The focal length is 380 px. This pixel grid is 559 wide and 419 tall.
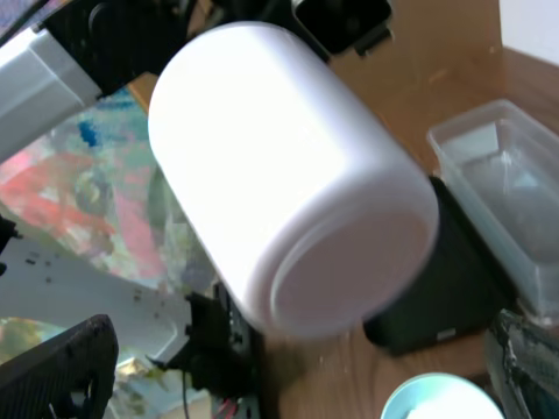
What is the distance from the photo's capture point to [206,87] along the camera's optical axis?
10.7cm

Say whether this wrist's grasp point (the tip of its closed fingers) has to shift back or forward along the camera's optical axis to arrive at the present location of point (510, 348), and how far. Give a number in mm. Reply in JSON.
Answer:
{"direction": "back", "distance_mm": 17}

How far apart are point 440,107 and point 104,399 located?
872 mm

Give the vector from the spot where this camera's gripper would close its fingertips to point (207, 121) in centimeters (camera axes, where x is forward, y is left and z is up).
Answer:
(0.8, 2.3, 5.8)

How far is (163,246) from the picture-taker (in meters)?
1.175

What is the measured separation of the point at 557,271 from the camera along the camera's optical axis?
14.16 inches

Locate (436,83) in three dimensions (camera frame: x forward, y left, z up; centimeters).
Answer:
(89.8, -38.1, 30.7)

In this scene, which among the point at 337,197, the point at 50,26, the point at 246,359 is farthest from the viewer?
the point at 246,359

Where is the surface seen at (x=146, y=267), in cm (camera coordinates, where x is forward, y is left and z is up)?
(121.0, 42.0, -18.2)

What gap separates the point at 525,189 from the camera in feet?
1.836

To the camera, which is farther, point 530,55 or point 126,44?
point 530,55

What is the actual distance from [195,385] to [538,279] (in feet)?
1.347

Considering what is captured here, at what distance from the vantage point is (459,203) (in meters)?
0.561

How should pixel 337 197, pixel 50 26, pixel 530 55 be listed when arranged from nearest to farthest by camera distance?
pixel 337 197
pixel 50 26
pixel 530 55

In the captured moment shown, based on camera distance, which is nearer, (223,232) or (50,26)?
(223,232)

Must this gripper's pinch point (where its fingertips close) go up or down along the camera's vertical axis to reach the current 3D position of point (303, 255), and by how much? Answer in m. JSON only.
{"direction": "up", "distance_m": 0.024}

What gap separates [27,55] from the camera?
0.239 meters

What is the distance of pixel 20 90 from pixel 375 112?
2.646 ft

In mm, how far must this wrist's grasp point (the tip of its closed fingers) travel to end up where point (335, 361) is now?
454

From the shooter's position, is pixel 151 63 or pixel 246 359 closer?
pixel 151 63

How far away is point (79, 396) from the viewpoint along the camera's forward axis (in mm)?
86

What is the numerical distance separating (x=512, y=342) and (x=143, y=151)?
3.451ft

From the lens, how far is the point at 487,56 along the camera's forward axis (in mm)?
875

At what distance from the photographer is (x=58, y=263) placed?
1.238 feet

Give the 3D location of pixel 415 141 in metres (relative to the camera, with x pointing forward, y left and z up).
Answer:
(0.773, -0.282, 0.141)

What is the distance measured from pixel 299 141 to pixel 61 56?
221mm

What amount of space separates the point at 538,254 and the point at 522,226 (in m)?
0.054
